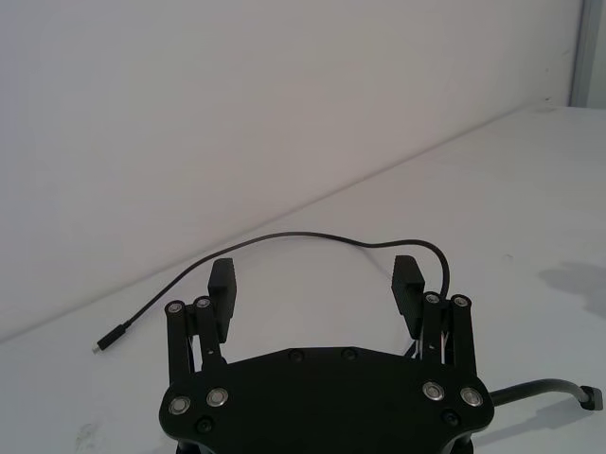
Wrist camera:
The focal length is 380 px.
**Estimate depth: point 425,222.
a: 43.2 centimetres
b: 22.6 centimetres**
a

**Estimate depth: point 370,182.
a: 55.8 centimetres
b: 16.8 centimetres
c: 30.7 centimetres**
a

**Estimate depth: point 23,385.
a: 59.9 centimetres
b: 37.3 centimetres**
b

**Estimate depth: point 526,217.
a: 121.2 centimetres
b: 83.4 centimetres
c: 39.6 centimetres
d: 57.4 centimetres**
c

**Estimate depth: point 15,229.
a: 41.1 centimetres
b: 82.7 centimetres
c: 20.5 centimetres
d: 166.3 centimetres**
a

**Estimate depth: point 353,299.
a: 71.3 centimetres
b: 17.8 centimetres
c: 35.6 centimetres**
c

